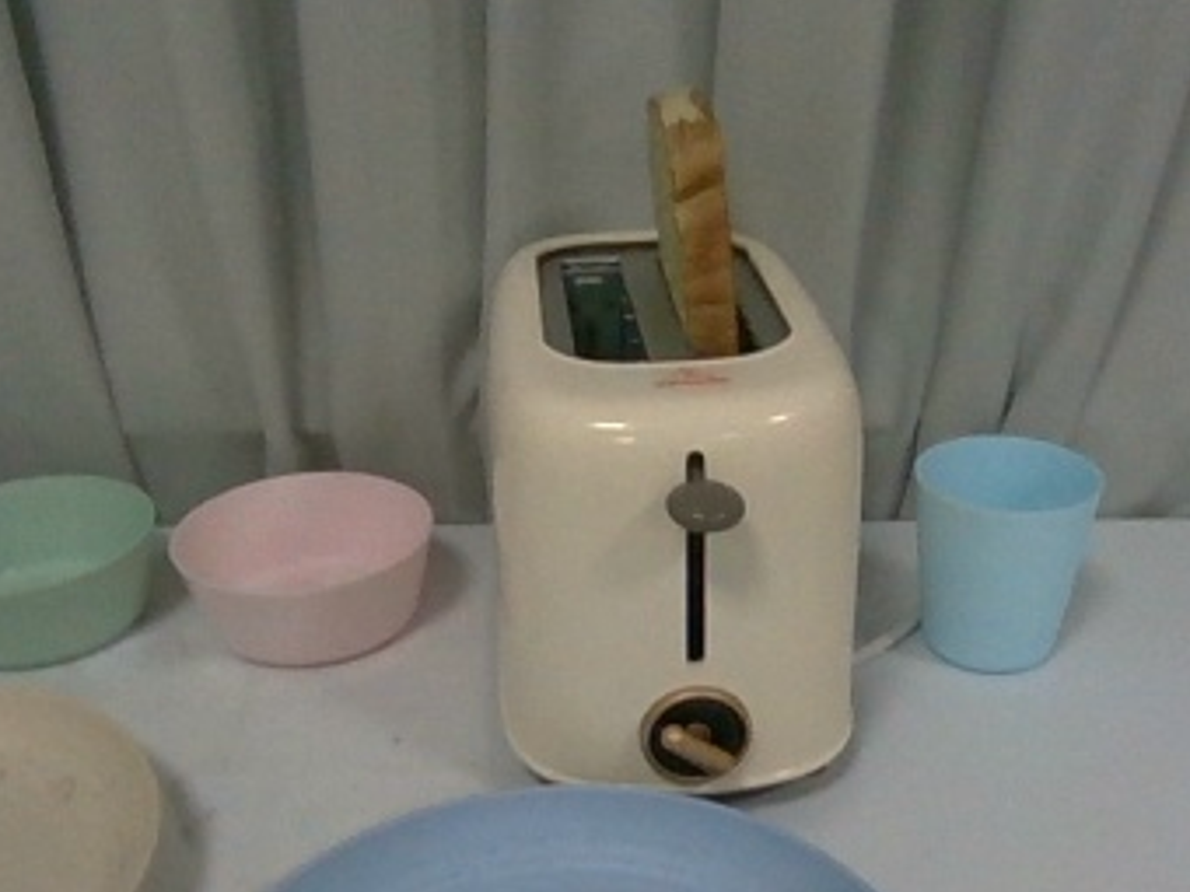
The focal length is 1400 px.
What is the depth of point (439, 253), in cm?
62.7
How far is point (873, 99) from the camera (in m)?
0.58
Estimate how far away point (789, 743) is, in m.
0.51
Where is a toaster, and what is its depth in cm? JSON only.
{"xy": [670, 589], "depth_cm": 47.2}
